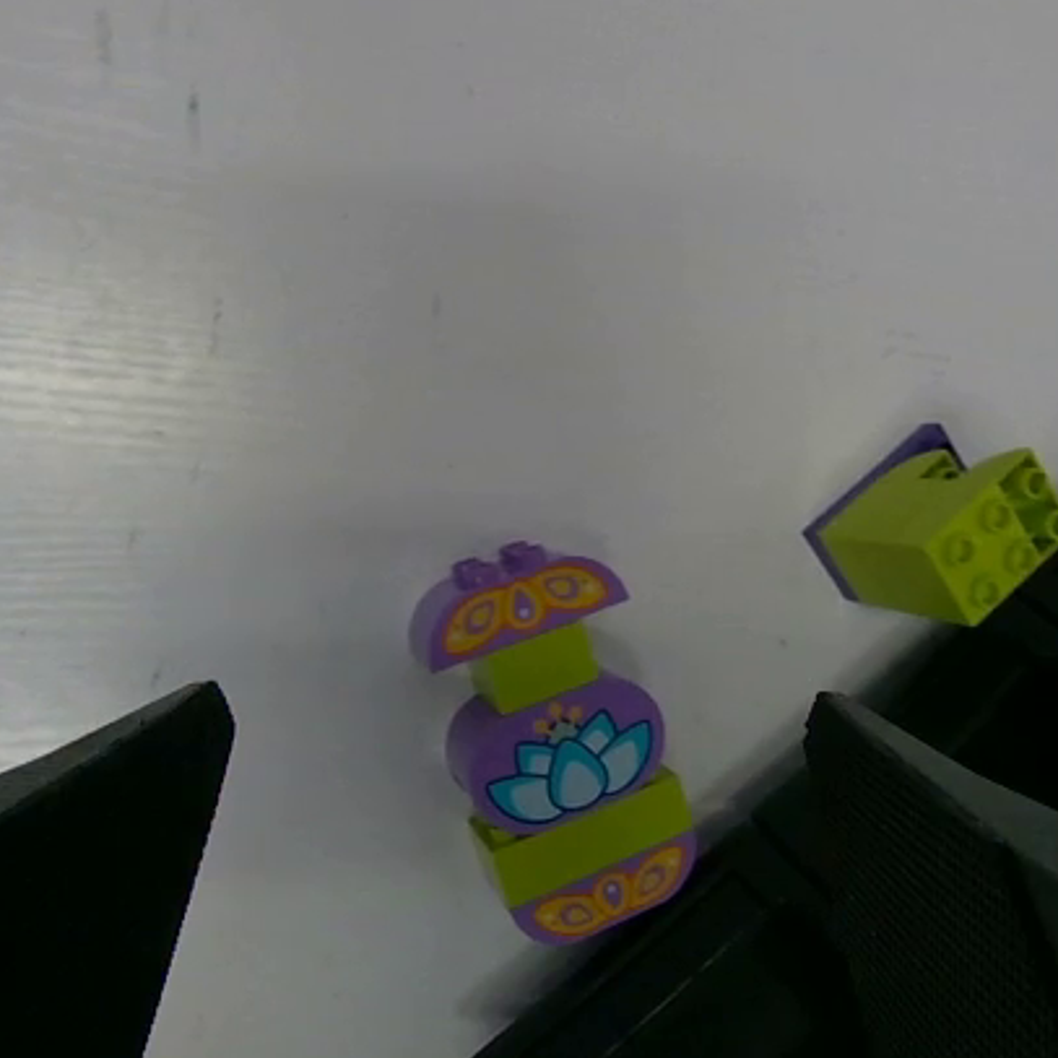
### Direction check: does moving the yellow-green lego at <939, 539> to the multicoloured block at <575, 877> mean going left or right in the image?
Left

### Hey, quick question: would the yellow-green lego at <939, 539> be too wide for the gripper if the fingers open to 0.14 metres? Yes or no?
No

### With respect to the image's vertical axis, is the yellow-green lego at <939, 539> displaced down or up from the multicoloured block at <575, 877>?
Up

